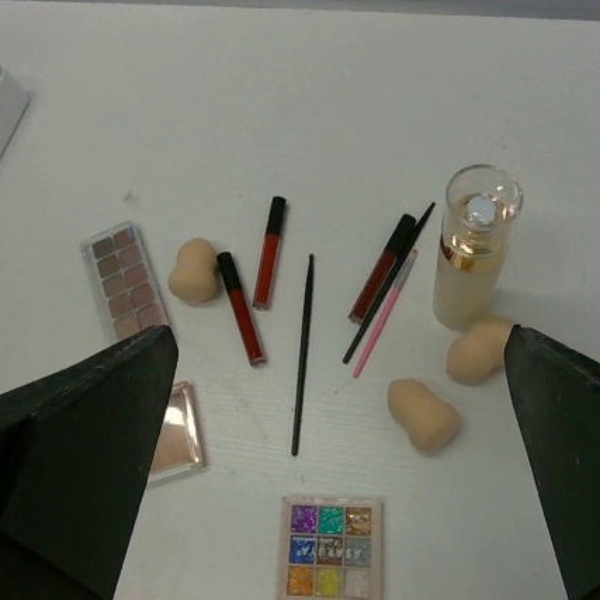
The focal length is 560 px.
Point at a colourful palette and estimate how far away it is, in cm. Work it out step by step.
Position in the image: (330, 547)
Edge pixels: (280, 548), (381, 548)
Span in pixels = 381 - 280 = 101 px
Physical span: about 7.0 cm
Depth = focal length * physical span / span in pixels = 560 * 7.0 / 101 = 38.8 cm
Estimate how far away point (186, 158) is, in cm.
53.4
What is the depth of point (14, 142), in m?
0.57
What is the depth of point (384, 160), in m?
0.51
